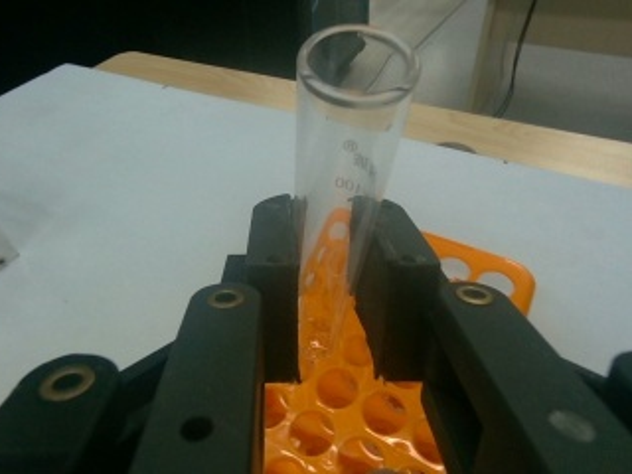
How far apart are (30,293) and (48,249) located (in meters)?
0.044

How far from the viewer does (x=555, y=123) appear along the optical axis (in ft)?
5.156

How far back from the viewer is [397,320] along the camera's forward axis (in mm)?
82

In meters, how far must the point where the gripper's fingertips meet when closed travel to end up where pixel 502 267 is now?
0.154

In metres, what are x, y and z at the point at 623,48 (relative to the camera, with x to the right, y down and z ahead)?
(0.859, -0.529, 1.242)

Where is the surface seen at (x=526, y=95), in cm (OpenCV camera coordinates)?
(82.0, -55.3, 171.5)

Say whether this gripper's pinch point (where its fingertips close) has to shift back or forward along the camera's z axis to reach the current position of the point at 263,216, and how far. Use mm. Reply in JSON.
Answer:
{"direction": "back", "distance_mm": 19}

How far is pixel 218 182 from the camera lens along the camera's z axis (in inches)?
14.92

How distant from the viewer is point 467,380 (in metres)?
0.063

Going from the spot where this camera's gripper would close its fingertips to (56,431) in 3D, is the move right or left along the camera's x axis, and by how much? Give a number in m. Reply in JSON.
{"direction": "left", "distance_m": 0.034}

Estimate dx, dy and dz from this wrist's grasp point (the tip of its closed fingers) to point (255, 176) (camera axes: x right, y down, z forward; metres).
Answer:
(-0.057, -0.060, 0.269)

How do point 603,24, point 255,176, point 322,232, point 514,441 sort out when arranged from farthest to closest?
1. point 603,24
2. point 255,176
3. point 322,232
4. point 514,441

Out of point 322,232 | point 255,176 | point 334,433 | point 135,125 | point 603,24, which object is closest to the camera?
point 322,232

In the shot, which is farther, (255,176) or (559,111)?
(559,111)

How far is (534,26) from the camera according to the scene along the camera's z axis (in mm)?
1297

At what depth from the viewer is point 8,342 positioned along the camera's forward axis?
272 millimetres

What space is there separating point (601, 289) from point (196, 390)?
0.968 feet

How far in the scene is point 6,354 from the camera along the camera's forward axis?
266mm

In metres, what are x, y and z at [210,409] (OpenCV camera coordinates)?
(-0.013, 0.021, 0.051)

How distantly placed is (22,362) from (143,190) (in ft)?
0.562

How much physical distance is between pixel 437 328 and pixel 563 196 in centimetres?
31.6

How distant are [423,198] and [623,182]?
0.179 m

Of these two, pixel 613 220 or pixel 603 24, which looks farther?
pixel 603 24

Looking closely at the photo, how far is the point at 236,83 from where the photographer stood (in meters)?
0.558

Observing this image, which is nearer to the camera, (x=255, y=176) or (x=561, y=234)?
(x=561, y=234)

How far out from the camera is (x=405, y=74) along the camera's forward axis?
6.5 cm

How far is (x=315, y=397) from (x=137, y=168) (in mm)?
307
